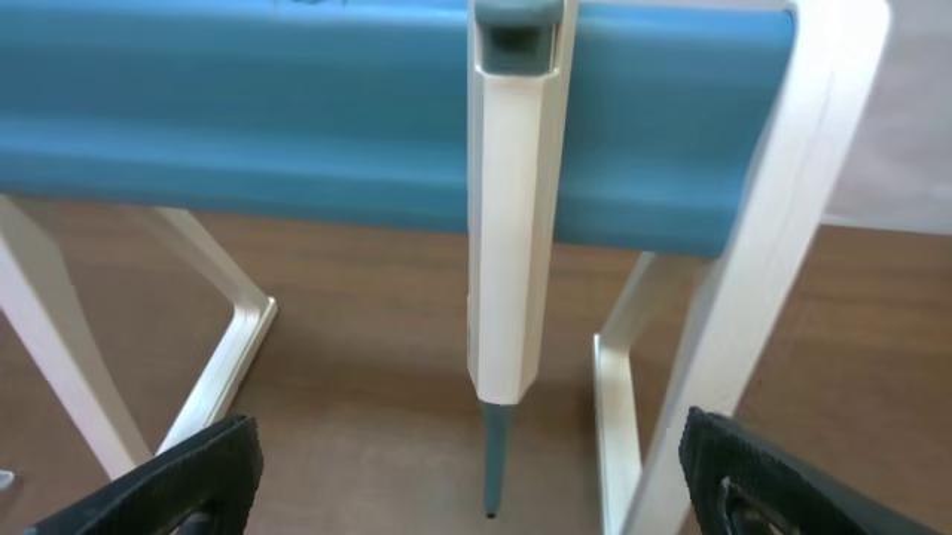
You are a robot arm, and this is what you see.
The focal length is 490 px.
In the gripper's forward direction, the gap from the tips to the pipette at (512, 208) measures 0.053 m.
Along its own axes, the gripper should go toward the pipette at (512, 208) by 0.010 m right and 0.025 m up.
